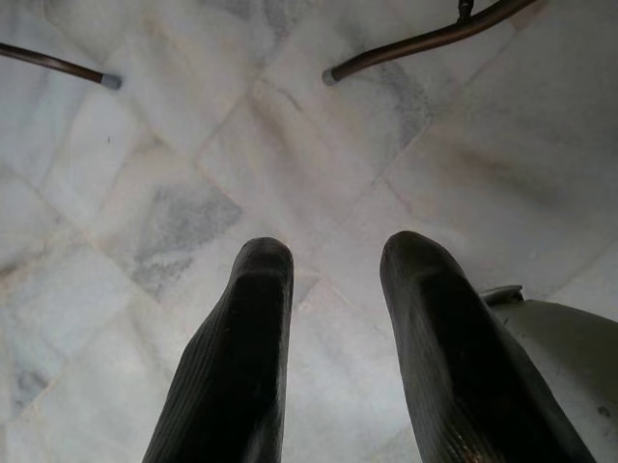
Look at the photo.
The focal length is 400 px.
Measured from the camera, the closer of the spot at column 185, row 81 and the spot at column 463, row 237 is the spot at column 463, row 237.
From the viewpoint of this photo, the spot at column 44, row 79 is 32.5 inches away.
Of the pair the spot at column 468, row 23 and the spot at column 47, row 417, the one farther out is the spot at column 47, row 417.
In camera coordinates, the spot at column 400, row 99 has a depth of 25.9 inches.
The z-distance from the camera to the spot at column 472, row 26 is 21.6 inches.
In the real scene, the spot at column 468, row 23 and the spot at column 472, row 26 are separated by 0.3 inches, point to point.
